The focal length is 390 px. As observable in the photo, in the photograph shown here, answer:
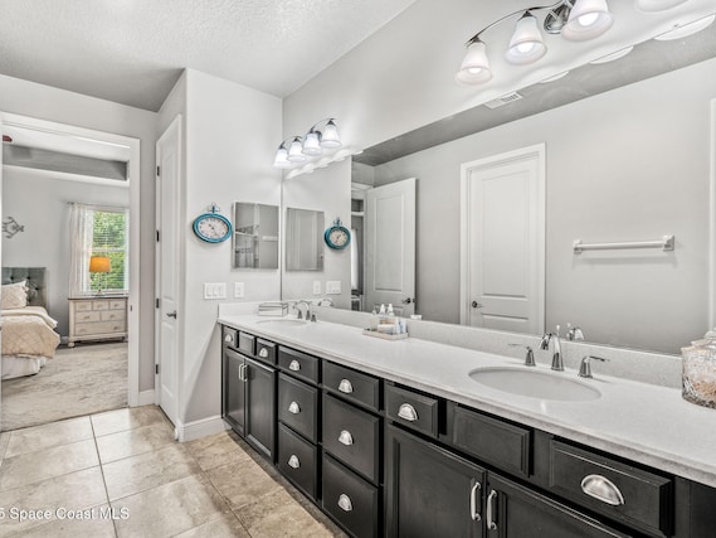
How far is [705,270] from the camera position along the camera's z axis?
117 cm

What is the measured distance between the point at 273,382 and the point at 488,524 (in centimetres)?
138

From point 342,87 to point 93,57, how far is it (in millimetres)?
1741

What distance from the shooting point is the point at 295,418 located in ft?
6.59

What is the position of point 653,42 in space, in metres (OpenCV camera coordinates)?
(0.99, -0.75, 1.28)

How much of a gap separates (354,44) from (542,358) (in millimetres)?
2242

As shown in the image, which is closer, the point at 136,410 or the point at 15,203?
the point at 136,410

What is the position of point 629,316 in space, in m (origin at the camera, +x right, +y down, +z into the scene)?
(0.94, 0.16, 1.32)

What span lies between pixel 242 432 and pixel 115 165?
17.0 feet

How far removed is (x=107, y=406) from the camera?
11.2ft

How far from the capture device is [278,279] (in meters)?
3.25

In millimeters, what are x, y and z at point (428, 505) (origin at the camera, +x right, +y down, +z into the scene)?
(236, 790, 1289)

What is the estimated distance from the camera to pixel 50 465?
95.2 inches

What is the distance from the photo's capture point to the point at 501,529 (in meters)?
1.08

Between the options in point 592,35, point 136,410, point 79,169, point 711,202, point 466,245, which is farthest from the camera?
point 79,169

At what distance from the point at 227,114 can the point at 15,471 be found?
2711mm

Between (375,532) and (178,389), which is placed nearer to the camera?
(375,532)

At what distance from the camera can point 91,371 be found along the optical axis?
456cm

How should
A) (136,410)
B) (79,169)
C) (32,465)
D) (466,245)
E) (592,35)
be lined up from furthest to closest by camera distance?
(79,169)
(136,410)
(32,465)
(466,245)
(592,35)

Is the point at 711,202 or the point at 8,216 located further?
the point at 8,216

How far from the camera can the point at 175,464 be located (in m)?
2.44

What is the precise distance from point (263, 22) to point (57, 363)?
4.90 meters

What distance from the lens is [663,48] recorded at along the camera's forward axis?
1.26 meters
